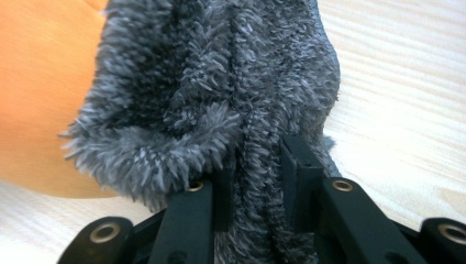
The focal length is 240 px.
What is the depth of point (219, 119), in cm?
8.9
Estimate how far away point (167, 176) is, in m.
0.07
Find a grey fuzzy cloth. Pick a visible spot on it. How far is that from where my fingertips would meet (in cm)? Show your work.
Where the fingertips would meet: at (251, 145), depth ≈ 11.2 cm
Grey fuzzy cloth: at (220, 83), depth ≈ 9.3 cm
Ahead = object depth - fingertip depth = 9.3 - 11.2 = -1.9 cm
Right of the fingertips ≈ -1.4 cm
Down from the fingertips ≈ -2.5 cm
Total distance = sqrt(ahead^2 + right^2 + down^2) = sqrt((-1.9)^2 + (-1.4)^2 + (-2.5)^2) = 3.4 cm
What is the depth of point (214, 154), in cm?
7.9
